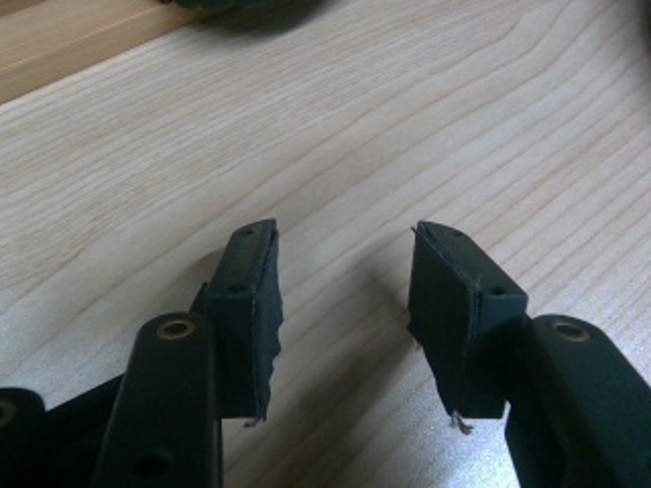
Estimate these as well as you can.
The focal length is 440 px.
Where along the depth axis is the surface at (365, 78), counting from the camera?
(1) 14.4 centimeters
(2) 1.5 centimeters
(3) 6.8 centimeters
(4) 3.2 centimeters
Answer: (1) 14.4 centimeters
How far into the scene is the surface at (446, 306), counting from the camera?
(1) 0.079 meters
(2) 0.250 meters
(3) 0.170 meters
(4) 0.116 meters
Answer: (1) 0.079 meters
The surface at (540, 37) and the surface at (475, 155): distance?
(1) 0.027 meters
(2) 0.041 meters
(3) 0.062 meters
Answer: (3) 0.062 meters
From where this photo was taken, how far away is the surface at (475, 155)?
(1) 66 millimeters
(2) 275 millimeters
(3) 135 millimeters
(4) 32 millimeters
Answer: (3) 135 millimeters
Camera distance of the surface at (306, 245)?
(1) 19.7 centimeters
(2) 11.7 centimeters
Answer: (2) 11.7 centimeters
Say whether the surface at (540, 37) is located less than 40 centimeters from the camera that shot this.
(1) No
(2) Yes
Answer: (2) Yes
